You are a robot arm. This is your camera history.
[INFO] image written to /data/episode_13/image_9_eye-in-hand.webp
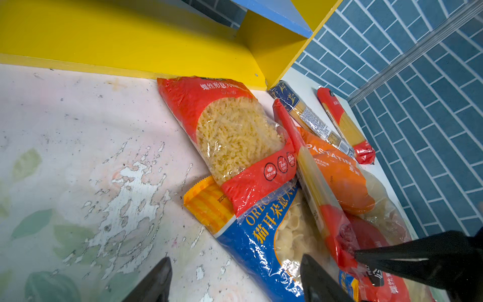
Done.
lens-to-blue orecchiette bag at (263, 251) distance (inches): 7.4
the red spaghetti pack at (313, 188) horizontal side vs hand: right
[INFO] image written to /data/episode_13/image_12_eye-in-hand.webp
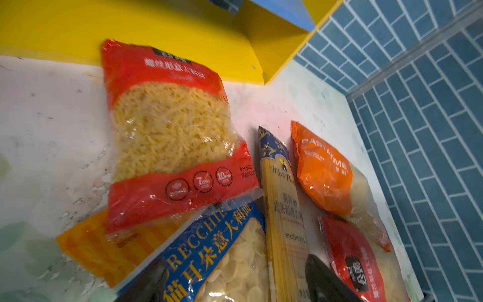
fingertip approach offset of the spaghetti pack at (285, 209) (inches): 5.0
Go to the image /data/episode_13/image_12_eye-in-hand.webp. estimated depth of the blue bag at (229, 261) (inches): 7.0
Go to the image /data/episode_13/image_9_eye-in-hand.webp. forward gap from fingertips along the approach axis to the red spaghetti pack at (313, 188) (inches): 4.7
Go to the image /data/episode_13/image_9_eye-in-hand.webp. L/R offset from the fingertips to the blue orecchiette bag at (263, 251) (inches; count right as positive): 1.3
